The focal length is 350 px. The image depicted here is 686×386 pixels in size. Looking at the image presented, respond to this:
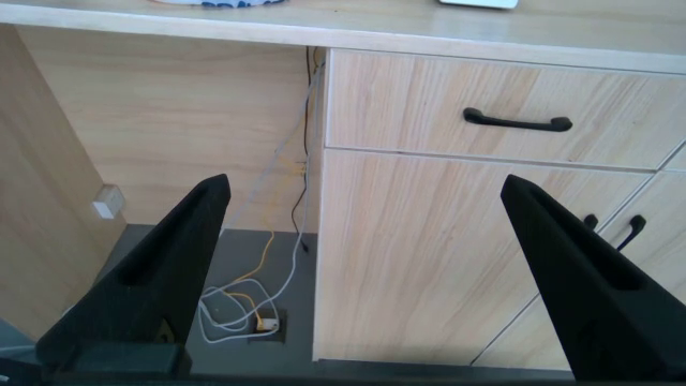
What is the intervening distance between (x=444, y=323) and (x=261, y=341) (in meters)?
0.57

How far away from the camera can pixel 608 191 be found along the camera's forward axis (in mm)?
511

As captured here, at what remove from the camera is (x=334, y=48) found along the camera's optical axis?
374 mm

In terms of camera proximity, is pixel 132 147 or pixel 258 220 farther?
pixel 258 220

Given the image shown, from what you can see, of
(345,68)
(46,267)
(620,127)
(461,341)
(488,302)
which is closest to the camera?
(345,68)

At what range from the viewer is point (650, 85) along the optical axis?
396 millimetres

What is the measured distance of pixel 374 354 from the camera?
97.5 centimetres

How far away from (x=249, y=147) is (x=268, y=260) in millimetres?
410

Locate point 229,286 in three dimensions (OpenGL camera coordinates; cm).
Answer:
(-36.6, -26.5, -120.8)

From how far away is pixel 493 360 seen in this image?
3.240 feet

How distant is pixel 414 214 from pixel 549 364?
74.6 centimetres

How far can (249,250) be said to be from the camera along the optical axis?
50.92 inches

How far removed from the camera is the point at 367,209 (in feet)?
1.81

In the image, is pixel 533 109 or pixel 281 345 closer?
pixel 533 109

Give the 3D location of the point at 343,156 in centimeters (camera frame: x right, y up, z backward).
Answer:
(0.3, 6.6, -47.7)

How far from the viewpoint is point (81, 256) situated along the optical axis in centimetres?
113.6

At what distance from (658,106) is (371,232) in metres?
0.39

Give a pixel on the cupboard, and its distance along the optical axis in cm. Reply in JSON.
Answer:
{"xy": [430, 257], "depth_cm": 64.2}
